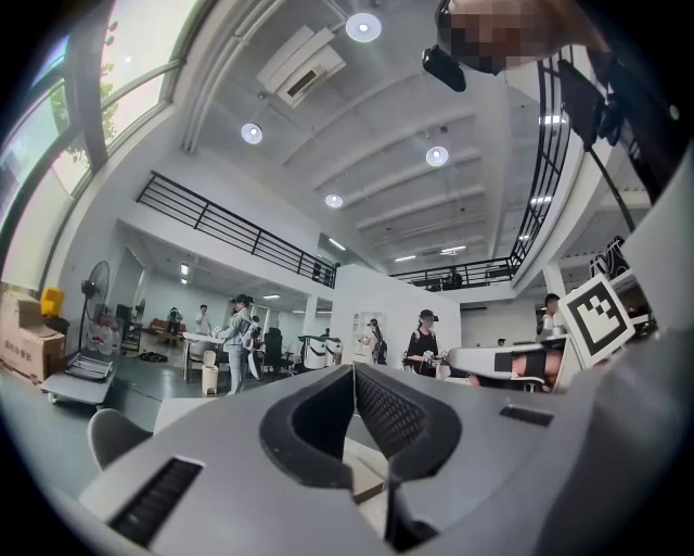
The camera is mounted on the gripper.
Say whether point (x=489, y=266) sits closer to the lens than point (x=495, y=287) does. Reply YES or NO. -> NO
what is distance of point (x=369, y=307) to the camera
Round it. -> about 461 cm
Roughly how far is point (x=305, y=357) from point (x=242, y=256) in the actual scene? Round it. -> about 288 cm
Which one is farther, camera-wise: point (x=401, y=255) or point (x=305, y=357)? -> point (x=401, y=255)
